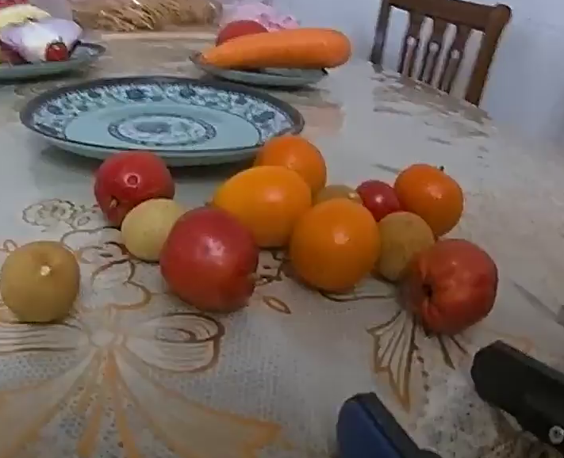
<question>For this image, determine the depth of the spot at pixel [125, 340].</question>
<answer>13.6 centimetres, roughly.</answer>
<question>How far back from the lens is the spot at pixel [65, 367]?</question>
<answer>Somewhere near 12.1 centimetres.</answer>
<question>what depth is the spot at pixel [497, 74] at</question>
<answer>It's 129.7 centimetres away.</answer>
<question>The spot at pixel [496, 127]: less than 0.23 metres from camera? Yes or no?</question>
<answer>no</answer>
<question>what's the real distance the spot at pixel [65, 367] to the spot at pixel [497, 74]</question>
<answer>Estimated: 146.6 centimetres.</answer>
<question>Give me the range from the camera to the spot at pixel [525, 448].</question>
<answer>Maybe 12.6 centimetres.</answer>
